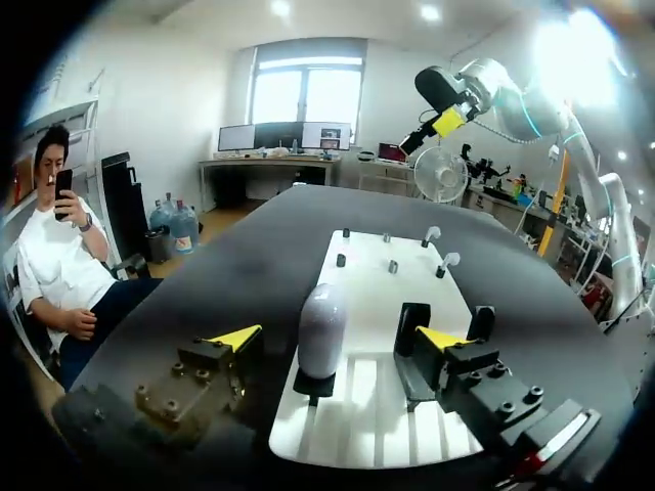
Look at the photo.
(1) Distance of the stand seen at (x=313, y=384) from the lens? Tell me briefly.
Solution: Roughly 94 mm.
(2) Distance of the case seen at (x=321, y=319) from the lens? Tell me briefly.
Solution: Roughly 94 mm.
(3) Distance of pixel (x=229, y=360) from the lens? Tell me briefly.
Solution: Roughly 74 mm.
